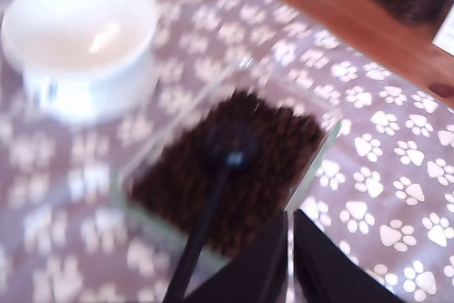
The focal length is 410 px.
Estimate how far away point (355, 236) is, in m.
0.364
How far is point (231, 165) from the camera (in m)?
0.309
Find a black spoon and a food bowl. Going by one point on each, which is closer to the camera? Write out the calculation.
Black spoon: at (232, 146), depth ≈ 31.1 cm
Food bowl: at (78, 29), depth ≈ 38.9 cm
Depths: 31.1 < 38.9
Closer: black spoon
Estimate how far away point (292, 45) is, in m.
0.499
